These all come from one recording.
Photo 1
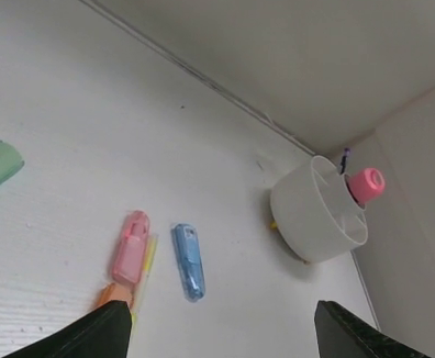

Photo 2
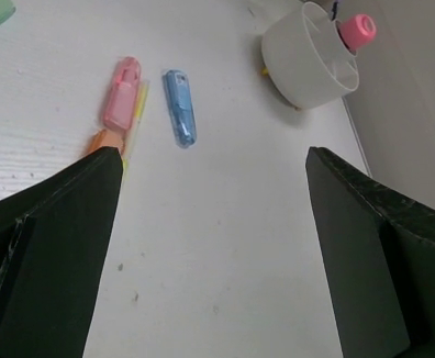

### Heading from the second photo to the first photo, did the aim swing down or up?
up

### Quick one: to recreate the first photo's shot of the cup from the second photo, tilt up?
yes

